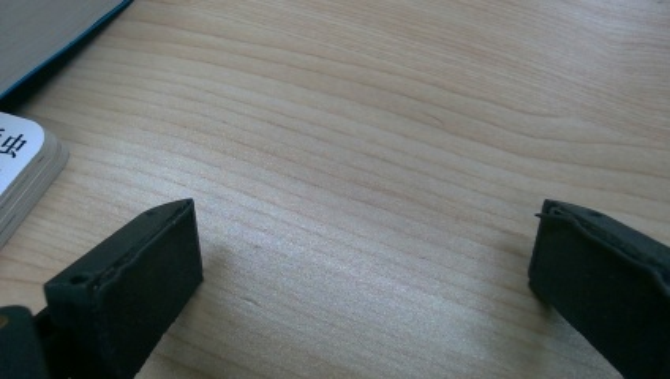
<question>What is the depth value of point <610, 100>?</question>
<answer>0.124 m</answer>
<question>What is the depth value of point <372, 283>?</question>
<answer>0.095 m</answer>
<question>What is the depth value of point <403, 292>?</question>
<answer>0.094 m</answer>
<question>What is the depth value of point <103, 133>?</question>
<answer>0.118 m</answer>
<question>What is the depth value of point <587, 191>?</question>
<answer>0.107 m</answer>
